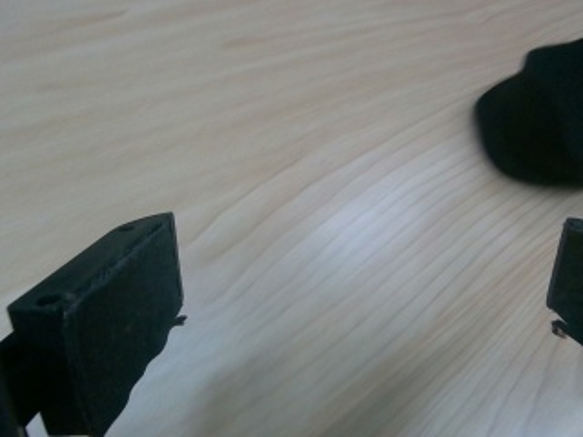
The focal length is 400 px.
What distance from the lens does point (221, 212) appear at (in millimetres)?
157

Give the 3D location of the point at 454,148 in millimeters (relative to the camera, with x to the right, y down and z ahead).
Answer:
(79, -34, 185)

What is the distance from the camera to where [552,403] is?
118mm

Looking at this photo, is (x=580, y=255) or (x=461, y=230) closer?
(x=580, y=255)

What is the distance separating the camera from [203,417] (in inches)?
4.54

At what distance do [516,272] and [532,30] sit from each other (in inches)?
8.08

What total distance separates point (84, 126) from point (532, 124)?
20.5 centimetres

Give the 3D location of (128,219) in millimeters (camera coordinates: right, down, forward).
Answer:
(-60, 0, 154)

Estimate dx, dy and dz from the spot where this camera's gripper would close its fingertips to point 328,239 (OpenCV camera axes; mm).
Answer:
(-6, 1, 40)

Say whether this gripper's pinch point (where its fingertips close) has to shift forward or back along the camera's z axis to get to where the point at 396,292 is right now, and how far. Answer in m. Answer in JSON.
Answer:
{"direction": "forward", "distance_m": 0.028}

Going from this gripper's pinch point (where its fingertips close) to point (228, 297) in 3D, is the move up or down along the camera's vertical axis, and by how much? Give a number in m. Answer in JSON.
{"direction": "down", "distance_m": 0.019}

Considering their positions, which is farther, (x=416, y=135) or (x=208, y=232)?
(x=416, y=135)

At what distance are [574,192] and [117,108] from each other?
0.708ft

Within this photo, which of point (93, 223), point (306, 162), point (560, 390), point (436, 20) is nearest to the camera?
point (560, 390)

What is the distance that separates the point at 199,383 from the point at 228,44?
18.1cm

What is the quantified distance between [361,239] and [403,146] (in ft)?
0.193

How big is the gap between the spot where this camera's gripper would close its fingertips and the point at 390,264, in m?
0.039

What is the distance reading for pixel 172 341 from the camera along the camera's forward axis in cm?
12.8

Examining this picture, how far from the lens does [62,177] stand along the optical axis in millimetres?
165

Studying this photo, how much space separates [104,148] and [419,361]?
15.1 cm

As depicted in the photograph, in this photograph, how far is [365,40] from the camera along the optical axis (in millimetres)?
236

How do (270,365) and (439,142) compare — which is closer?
(270,365)

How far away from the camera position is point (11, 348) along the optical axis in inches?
2.48

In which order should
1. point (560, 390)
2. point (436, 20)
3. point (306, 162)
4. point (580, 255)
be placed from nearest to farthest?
1. point (580, 255)
2. point (560, 390)
3. point (306, 162)
4. point (436, 20)

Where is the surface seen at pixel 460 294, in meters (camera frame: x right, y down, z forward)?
(0.062, 0.028, 0.140)

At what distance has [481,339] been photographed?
13.0 centimetres

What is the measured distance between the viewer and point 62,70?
0.204m
